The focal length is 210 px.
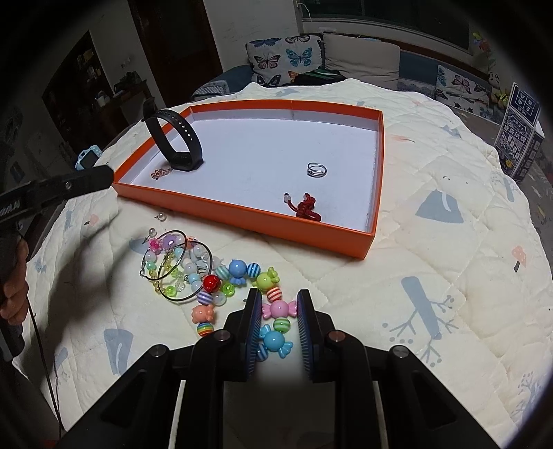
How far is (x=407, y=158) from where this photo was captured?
18.2 cm

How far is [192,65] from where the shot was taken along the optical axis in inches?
59.99

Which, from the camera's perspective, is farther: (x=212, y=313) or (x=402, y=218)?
(x=402, y=218)

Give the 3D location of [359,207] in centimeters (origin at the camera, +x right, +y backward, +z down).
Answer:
(6.4, -15.8, -2.5)

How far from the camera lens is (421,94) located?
29.7cm

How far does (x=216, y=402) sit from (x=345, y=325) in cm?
8.4

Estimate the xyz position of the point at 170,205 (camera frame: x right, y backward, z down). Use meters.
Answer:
(-0.099, -0.177, -0.031)

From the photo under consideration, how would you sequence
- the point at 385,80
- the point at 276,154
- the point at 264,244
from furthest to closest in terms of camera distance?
the point at 385,80 → the point at 276,154 → the point at 264,244

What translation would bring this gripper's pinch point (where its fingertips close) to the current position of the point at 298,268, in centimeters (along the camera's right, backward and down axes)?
(1.2, -0.9, -1.7)

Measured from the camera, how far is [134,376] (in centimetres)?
4.9

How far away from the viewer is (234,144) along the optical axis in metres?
0.236

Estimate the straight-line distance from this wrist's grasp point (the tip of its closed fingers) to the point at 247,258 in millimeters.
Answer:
37

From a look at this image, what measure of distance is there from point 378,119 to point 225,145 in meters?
0.191

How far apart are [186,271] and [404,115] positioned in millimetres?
343

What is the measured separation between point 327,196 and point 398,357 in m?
0.134

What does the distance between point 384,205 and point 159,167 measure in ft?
0.876

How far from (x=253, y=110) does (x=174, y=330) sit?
11.31 inches

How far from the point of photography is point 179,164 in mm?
221

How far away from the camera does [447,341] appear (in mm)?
86

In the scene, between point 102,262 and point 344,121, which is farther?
point 344,121

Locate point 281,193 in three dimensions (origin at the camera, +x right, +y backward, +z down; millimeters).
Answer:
(3, -177, -39)

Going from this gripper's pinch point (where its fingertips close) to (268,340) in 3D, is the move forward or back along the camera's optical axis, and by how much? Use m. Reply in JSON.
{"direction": "back", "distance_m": 0.023}

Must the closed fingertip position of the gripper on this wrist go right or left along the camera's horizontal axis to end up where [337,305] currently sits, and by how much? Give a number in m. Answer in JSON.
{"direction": "right", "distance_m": 0.034}

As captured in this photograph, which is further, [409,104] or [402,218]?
[409,104]

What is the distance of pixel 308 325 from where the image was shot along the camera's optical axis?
3.45 inches

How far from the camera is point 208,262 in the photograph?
0.147 metres

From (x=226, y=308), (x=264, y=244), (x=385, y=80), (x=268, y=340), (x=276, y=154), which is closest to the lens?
(x=268, y=340)
